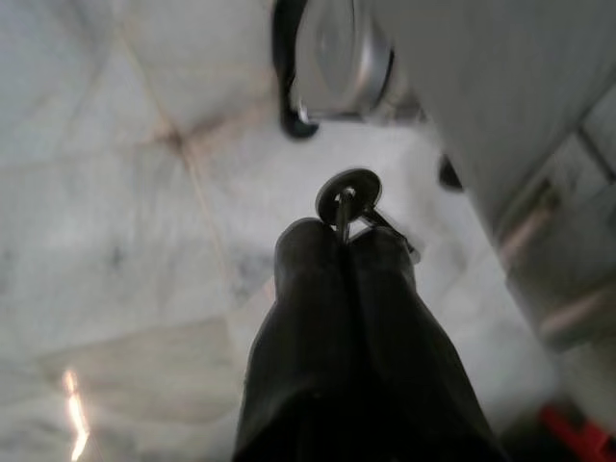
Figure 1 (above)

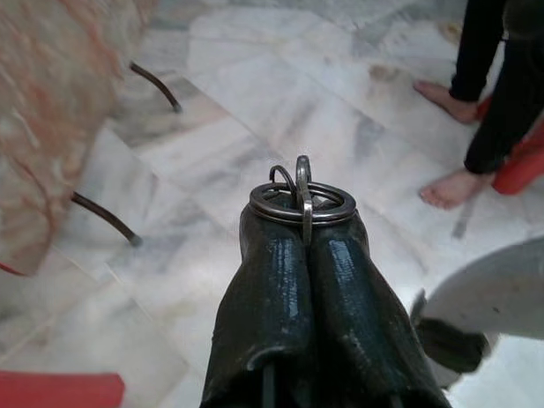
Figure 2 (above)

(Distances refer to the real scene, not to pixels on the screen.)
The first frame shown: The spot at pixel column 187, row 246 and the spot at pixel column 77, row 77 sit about 29 cm from each other.
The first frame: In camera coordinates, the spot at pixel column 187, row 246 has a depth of 66 cm.
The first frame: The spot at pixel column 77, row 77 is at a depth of 53 cm.
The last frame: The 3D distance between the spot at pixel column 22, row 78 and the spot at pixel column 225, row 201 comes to 54 cm.
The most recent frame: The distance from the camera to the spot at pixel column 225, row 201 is 100 cm.
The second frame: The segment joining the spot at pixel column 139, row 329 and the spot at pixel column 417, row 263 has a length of 70 cm.
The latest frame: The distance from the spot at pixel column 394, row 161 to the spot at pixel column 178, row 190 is 66 cm.
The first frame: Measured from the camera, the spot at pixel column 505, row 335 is 85 cm away.
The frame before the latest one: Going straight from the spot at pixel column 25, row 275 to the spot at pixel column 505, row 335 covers 94 cm.
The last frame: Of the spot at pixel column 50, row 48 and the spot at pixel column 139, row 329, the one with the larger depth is the spot at pixel column 139, row 329.
